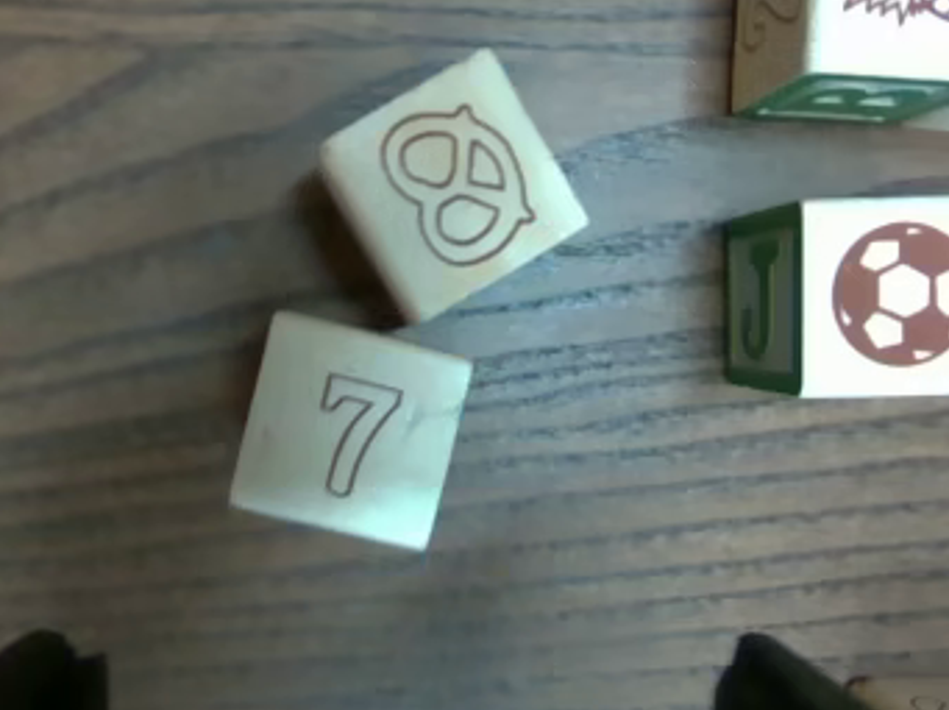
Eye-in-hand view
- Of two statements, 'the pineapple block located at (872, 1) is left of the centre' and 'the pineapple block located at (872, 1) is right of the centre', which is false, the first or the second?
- the first
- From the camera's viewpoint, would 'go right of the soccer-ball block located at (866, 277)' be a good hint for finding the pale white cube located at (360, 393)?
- no
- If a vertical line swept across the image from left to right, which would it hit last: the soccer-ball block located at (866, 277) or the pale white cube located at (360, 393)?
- the soccer-ball block
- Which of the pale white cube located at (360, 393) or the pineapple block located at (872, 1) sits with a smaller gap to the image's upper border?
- the pineapple block
